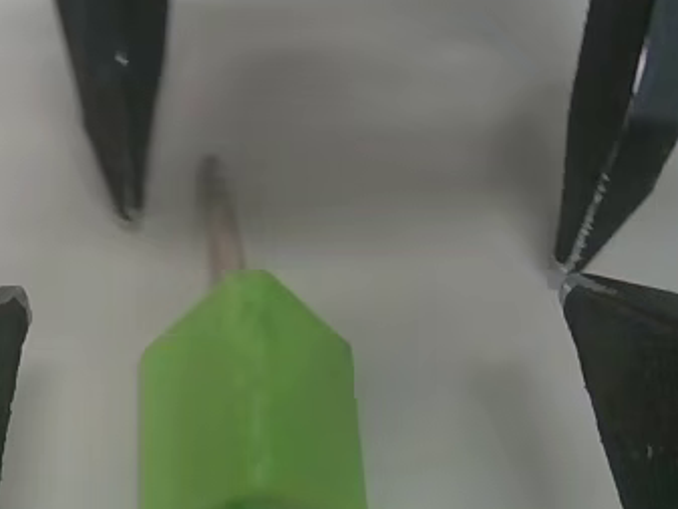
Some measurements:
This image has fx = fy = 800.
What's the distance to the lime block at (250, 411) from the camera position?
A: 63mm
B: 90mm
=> B
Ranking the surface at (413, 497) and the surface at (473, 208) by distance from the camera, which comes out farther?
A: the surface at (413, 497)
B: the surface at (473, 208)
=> B
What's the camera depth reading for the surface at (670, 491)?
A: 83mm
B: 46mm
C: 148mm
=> A
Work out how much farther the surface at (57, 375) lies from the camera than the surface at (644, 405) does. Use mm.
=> 26mm.
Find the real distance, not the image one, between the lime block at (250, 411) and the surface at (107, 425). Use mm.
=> 32mm.
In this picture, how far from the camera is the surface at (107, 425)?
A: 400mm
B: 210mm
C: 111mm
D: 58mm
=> C
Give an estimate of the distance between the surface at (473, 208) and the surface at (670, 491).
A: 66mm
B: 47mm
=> A
